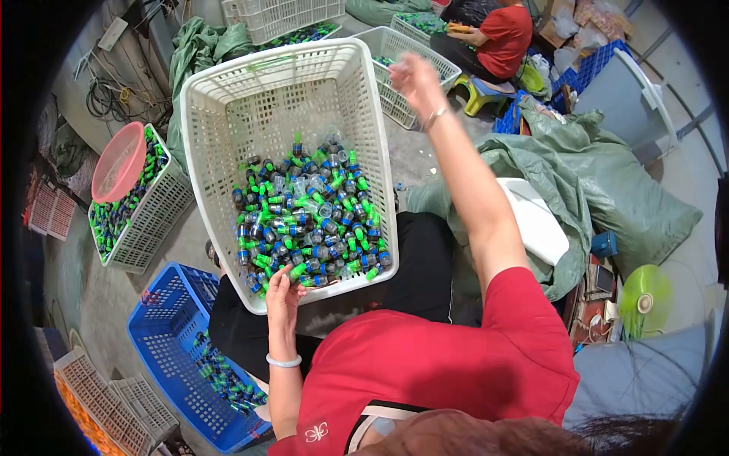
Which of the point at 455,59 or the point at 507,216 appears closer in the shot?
the point at 507,216

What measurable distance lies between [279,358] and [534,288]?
45.7cm

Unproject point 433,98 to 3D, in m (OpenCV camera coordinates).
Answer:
(0.086, -0.207, 0.319)

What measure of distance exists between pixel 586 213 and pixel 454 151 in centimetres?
52.4

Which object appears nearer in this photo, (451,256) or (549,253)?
(549,253)

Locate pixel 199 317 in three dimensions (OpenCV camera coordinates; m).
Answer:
(-0.781, 0.379, 0.740)

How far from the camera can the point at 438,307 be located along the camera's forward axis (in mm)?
575

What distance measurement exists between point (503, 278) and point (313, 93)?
0.73 metres

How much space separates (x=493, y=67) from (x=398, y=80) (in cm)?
112.6

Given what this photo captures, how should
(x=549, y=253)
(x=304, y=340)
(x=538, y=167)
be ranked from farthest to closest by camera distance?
(x=304, y=340), (x=538, y=167), (x=549, y=253)

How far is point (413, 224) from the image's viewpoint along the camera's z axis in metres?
0.60

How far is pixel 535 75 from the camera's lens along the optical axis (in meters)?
1.35

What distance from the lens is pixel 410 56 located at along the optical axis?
305 millimetres

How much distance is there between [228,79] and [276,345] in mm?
594

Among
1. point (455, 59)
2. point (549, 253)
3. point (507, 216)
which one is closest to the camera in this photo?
point (507, 216)

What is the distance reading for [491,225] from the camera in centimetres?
32.1

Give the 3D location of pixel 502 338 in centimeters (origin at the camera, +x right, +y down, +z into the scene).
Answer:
(12.9, 11.4, 20.3)

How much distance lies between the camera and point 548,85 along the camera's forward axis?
50.67 inches

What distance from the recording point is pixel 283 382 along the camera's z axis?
364 mm

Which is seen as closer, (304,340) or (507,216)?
(507,216)

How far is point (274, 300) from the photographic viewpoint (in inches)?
16.19

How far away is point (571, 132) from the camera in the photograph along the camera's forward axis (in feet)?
2.08

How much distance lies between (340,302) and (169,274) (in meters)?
0.67
